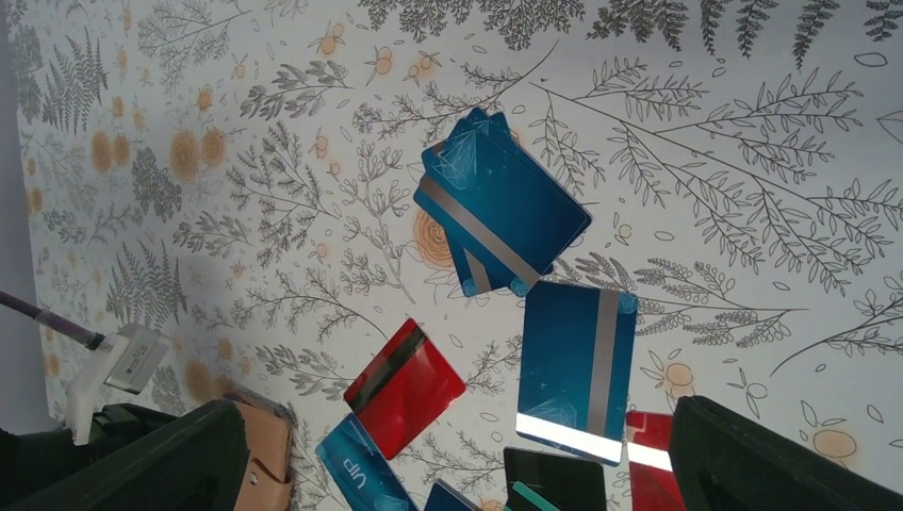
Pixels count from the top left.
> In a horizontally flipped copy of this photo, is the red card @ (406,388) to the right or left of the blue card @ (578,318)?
right
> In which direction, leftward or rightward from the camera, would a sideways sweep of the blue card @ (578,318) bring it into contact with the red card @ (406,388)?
leftward
